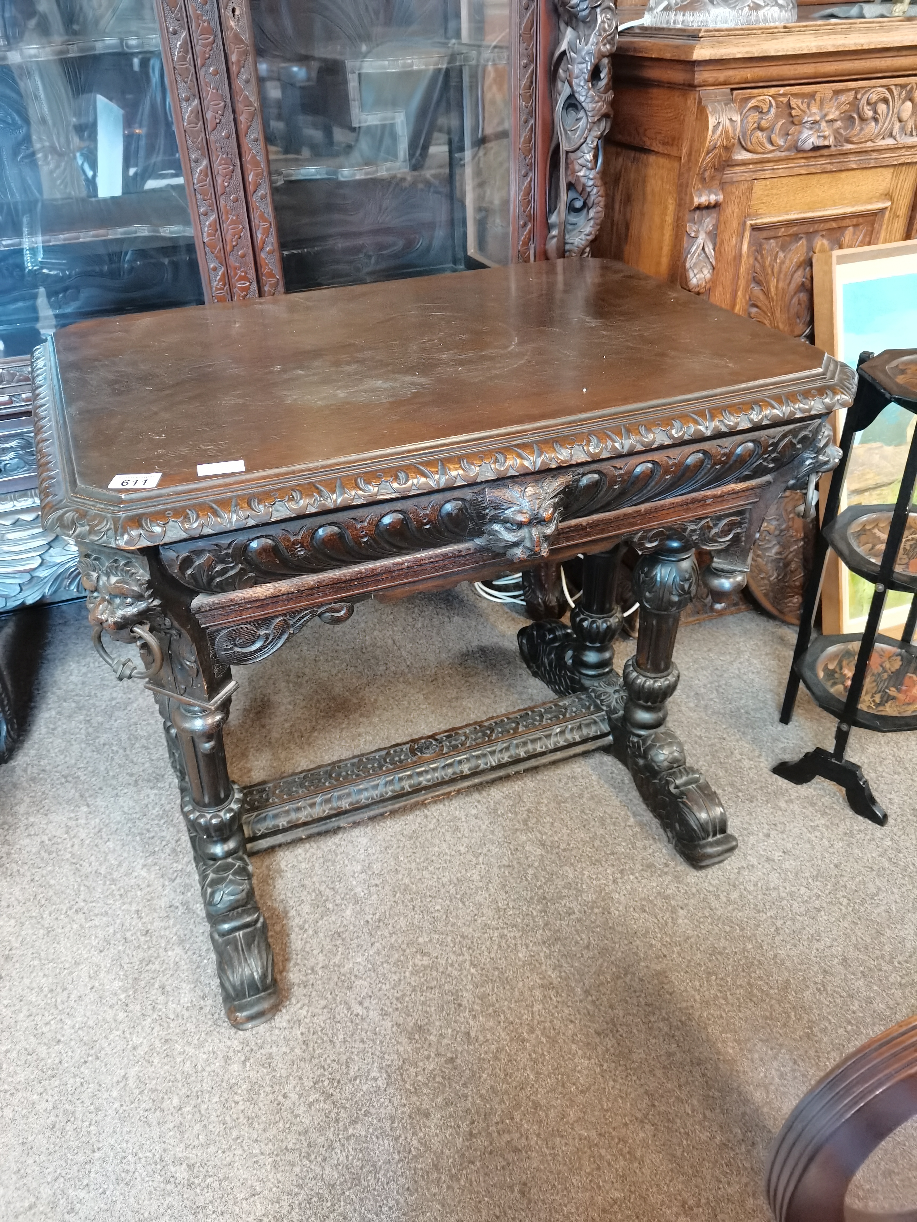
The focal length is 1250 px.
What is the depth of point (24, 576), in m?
2.02
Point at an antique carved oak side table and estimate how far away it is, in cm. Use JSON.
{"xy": [418, 505], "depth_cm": 127.5}
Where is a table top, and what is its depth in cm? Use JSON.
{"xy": [394, 394], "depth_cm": 136.1}
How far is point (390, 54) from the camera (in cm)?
176.7
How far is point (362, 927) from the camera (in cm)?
165.8
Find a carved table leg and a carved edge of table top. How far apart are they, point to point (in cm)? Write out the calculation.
Carved table leg: pixel (193, 760), depth: about 146.0 cm
Carved edge of table top: pixel (399, 475), depth: about 123.1 cm
Difference in the image plane: about 39.9 cm
Depth difference = 146.0 - 123.1 = 22.9 cm
Straight-line distance = sqrt(difference in the image plane^2 + depth difference^2) = sqrt(39.9^2 + 22.9^2) = 46.0 cm
